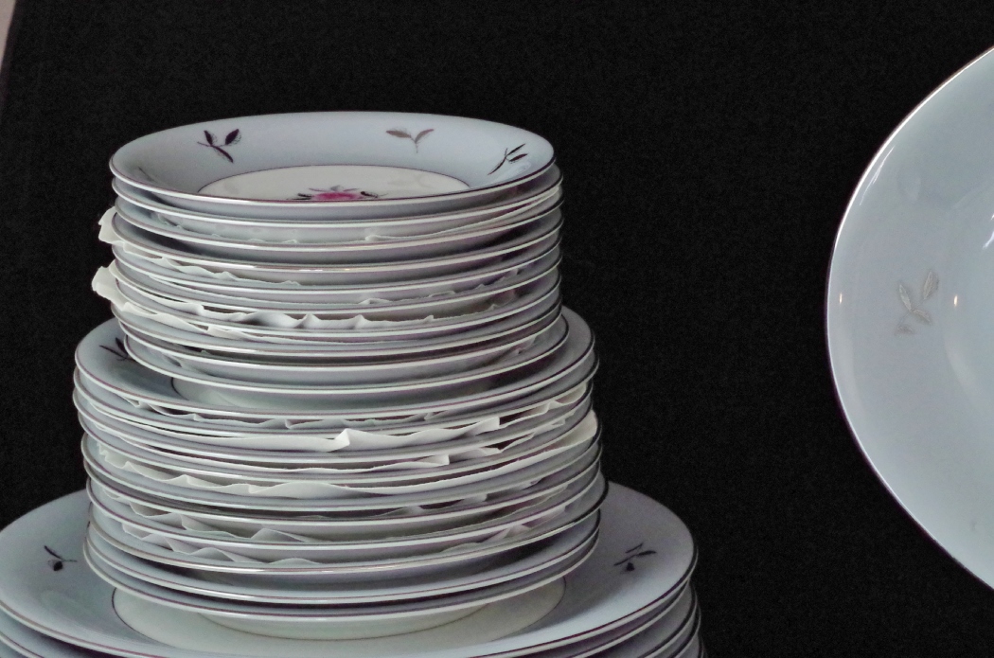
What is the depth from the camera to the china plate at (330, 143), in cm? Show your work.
Opposite edges: (109, 165), (551, 165)
True size across the view ~ 16.3 cm
Apparent size = 551 - 109 = 442 px
Focal length ~ 4120 px
Depth = focal length * true size / apparent size = 4120 * 16.3 / 442 = 151.9 cm
